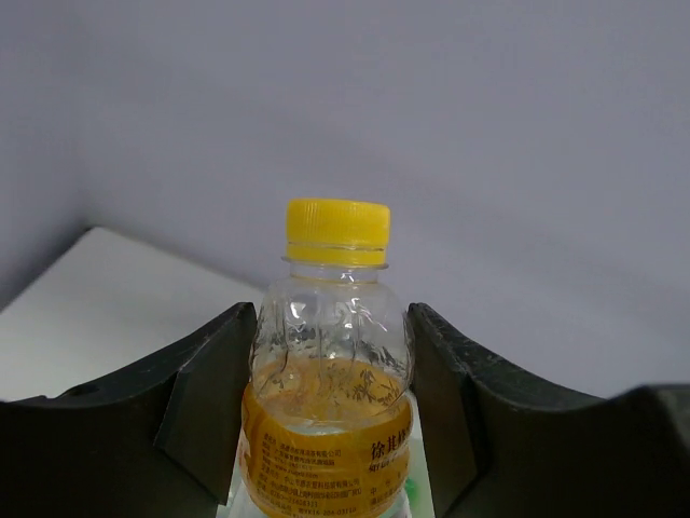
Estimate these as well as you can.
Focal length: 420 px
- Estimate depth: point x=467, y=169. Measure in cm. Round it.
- 49 cm.
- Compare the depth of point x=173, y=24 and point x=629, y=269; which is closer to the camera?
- Point x=173, y=24.
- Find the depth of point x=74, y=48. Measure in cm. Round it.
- 48 cm.
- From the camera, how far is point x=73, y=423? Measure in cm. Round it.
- 5 cm.
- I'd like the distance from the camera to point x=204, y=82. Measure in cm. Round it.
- 48 cm.
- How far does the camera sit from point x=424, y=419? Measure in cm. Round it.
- 12 cm.
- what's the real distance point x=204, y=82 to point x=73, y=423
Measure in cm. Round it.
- 50 cm.
